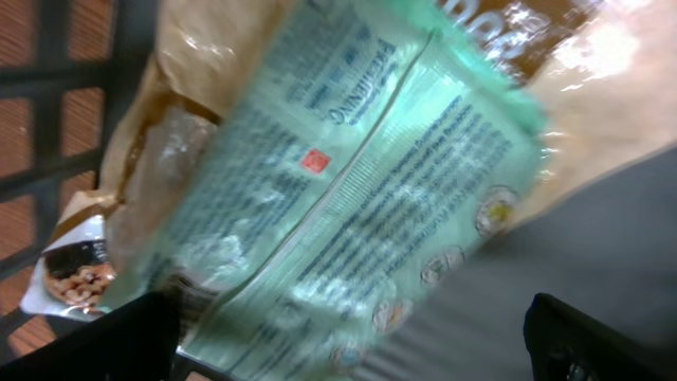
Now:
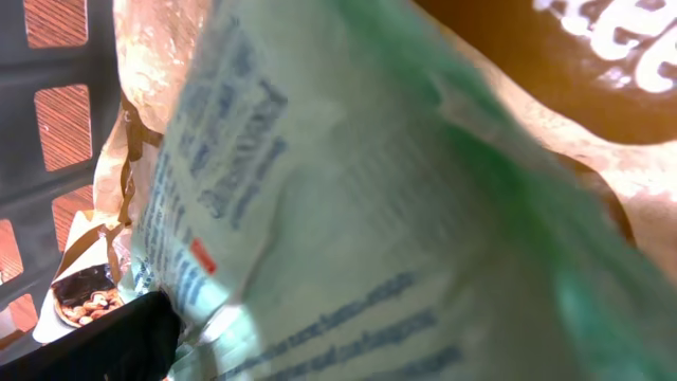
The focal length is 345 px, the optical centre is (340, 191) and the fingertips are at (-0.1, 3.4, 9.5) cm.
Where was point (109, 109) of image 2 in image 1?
[113, 107]
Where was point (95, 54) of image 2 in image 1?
[109, 66]
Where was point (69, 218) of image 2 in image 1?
[68, 197]
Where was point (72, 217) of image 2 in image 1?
[70, 196]
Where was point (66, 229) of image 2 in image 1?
[63, 207]
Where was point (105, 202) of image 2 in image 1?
[110, 179]
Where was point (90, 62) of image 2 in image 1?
[104, 71]
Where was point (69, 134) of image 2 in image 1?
[80, 127]
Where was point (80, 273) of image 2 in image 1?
[70, 246]
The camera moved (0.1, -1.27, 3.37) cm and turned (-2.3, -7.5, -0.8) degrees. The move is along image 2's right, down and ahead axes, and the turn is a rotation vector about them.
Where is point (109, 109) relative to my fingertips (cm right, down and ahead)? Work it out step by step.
Match in image 1: (113, 107)
Lens distortion: small
Corrected for the turn = (113, 107) rotated by (2.3, 7.5, 0.8) degrees = (172, 96)
Disparity in x = 172 - 109 = 63 px
Pixels from centre = 172 - 340 = -168 px
Depth = (focal length * move right - pixels from centre * move ahead) / disparity = (345 * 0.1 - (-168) * 3.37) / 63 = (34.5 - (-566.16)) / 63 = 600.66 / 63 = 9.5 cm
Right of the camera = (x - centre x) * depth / focal length = (109 - 340) * 9.5 / 345 = -6.4 cm
Down from the camera = (y - centre y) * depth / focal length = (109 - 191) * 9.5 / 345 = -2.3 cm
Offset = (right, down, depth) - fingertips = (-6.4, -2.3, 9.5) - (-0.1, 3.4, 9.5) = (-6.3, -5.7, 0.0) cm
If I closed now, would that point be between the fingertips? no
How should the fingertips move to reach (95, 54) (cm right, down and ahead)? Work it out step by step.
Match in image 1: (109, 66)
Lens distortion: small
Corrected for the turn = (109, 66) rotated by (2.3, 7.5, 0.8) degrees = (168, 57)
Disparity in x = 168 - 95 = 73 px
Pixels from centre = 168 - 340 = -172 px
Depth = (focal length * move right - pixels from centre * move ahead) / disparity = (345 * 0.1 - (-172) * 3.37) / 73 = (34.5 - (-579.64)) / 73 = 614.14 / 73 = 8.4 cm
Right of the camera = (x - centre x) * depth / focal length = (95 - 340) * 8.4 / 345 = -6.0 cm
Down from the camera = (y - centre y) * depth / focal length = (54 - 191) * 8.4 / 345 = -3.3 cm
Offset = (right, down, depth) - fingertips = (-6.0, -3.3, 8.4) - (-0.1, 3.4, 9.5) = (-5.9, -6.7, -1.1) cm
If I closed now, would that point be between the fingertips? no
